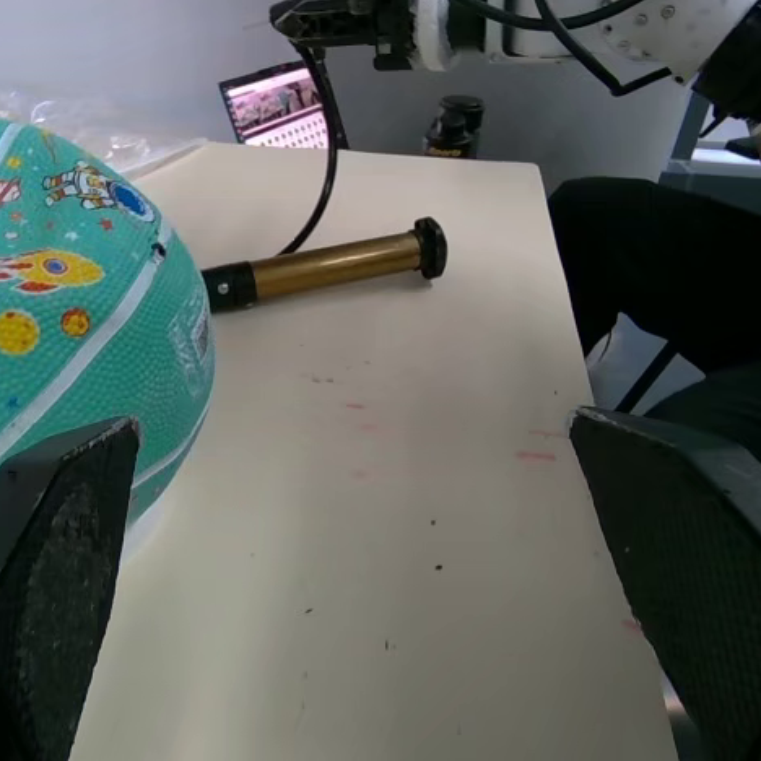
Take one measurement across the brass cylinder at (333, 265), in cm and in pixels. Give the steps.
Actual size ≈ 12.6 cm
Endpoints: (255, 280), (420, 249)
Apparent size = √((420 − 255)² + (280 − 249)²) = 168 px
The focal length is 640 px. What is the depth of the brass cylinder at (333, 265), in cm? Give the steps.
Distance = focal length × actual size ÷ apparent size = 640 × 12.6 ÷ 168 = 48.0 cm
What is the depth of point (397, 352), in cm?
40.1
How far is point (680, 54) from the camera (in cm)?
31.4
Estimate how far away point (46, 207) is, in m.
0.20
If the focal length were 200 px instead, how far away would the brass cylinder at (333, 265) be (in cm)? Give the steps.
Distance = focal length × actual size ÷ apparent size = 200 × 12.6 ÷ 168 = 15.0 cm
